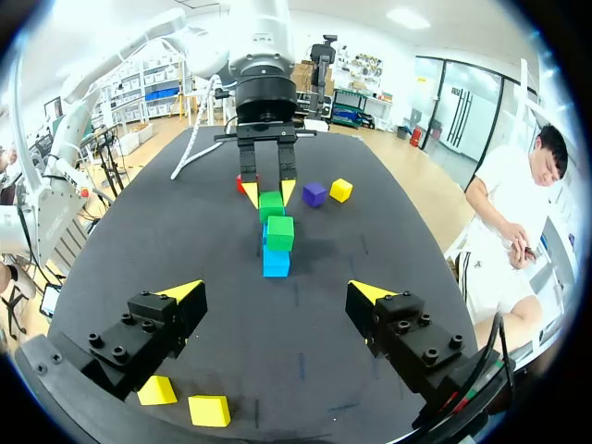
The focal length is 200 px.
If the green cube at x=280, y=226 marks the destination, how far should the yellow cube at x=342, y=189 travel left/right, up/down and forward/back as the camera sees it?
Answer: 11.4cm left, 6.1cm down, 13.0cm back.
Is the blue cube at x=276, y=261 narrow enough relative to a 4.8cm gripper opening?
Answer: Yes.
Is the 4.8cm finger gap wide enough to fit the green cube at x=280, y=226?
Answer: Yes.
where is the blue cube at x=276, y=261 relative to the purple cube at x=313, y=193 in camera left/right, up/down, forward/back terms?
Answer: 5.9cm left, 9.0cm down, 10.9cm back.
I need to know whether the purple cube at x=313, y=193 is too wide for fingers that open to 7cm. Is it?
Answer: No.
